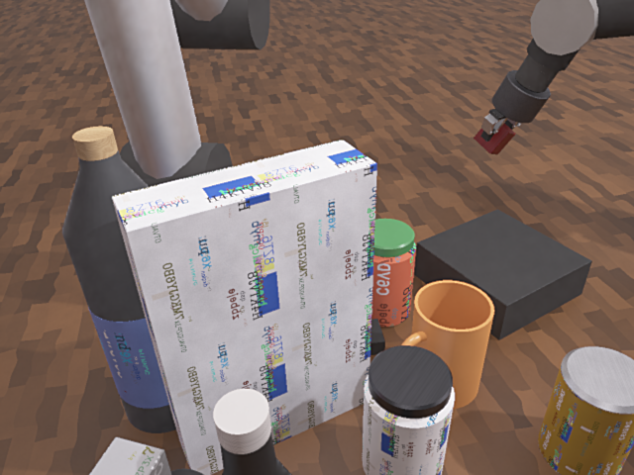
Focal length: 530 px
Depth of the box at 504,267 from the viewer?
67.3cm
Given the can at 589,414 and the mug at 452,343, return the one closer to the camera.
The can
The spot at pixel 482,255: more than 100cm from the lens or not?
No
